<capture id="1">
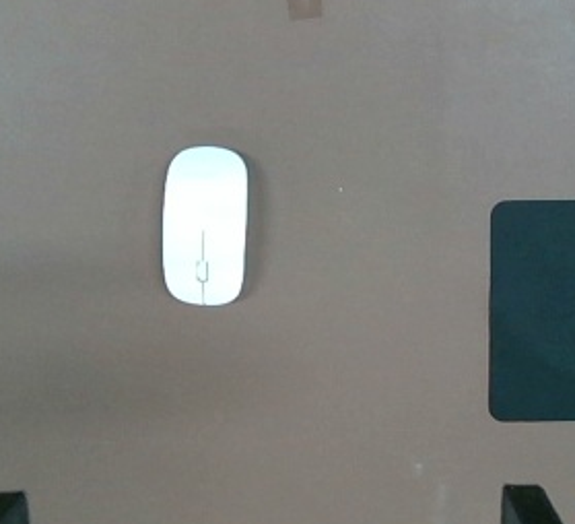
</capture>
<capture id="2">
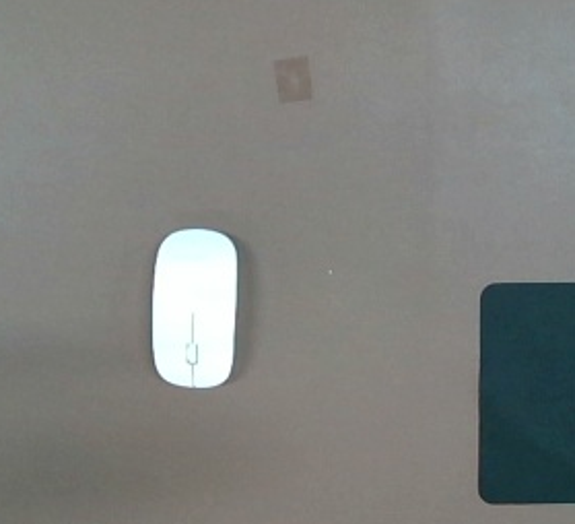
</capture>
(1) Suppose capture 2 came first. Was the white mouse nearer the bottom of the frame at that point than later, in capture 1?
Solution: yes
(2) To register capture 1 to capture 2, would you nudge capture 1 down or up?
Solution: down
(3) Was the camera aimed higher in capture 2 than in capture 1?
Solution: yes
